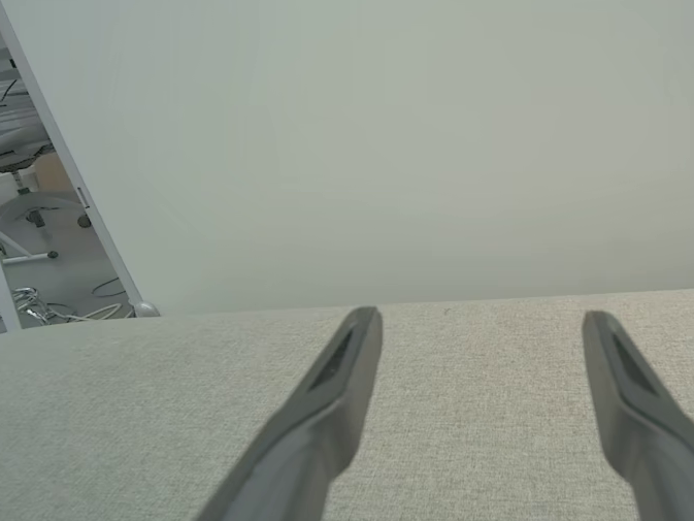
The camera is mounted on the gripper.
The range from the camera to point x=598, y=30 is 49 cm.
The nearer to the camera, of point x=567, y=517 and point x=286, y=283, is point x=567, y=517.
Seen from the camera, point x=68, y=314 lies at a depth of 181 cm.
The z-distance from the camera to point x=467, y=469 is 27 cm.
Looking through the camera, point x=13, y=156 is about 263 cm away.
Measured from the camera, point x=98, y=69 is 79 cm away.
